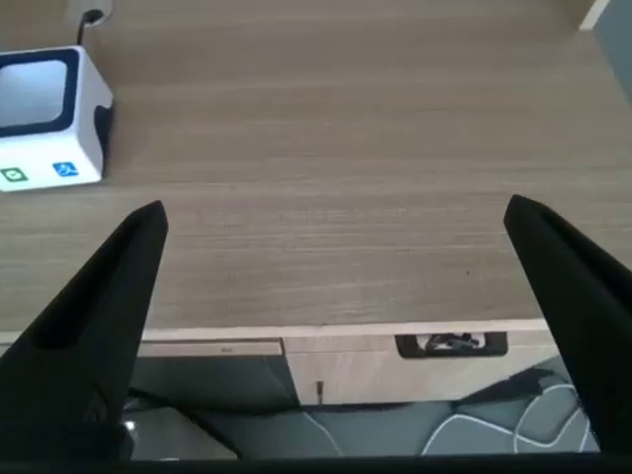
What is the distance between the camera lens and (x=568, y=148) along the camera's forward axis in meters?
0.426

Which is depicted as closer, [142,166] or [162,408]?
[142,166]

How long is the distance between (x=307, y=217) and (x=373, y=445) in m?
0.883

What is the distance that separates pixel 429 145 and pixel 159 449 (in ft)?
2.861

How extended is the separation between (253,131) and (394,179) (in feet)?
0.476

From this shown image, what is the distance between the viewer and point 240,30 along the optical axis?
49.1 cm

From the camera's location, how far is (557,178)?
16.08 inches

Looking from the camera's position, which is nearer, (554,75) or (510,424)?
(554,75)

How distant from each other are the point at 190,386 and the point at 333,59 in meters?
0.811

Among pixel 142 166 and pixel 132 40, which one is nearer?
pixel 142 166

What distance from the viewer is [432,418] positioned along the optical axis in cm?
109.6

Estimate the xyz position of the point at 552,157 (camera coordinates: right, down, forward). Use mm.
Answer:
(226, -76, 420)

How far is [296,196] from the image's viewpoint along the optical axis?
389 mm

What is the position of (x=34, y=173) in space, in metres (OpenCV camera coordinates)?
(-0.251, -0.057, 0.373)

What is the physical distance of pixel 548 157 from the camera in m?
0.420

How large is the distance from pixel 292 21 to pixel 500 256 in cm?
35.0

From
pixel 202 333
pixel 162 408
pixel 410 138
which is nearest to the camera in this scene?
pixel 202 333

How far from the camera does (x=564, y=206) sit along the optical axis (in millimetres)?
396

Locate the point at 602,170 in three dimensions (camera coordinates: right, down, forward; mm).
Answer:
(270, -63, 415)

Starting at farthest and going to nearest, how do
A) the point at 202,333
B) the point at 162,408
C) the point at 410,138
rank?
the point at 162,408, the point at 410,138, the point at 202,333

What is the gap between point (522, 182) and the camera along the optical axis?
1.329 ft

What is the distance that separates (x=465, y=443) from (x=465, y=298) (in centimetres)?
90.5

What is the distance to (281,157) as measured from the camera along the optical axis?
1.339ft
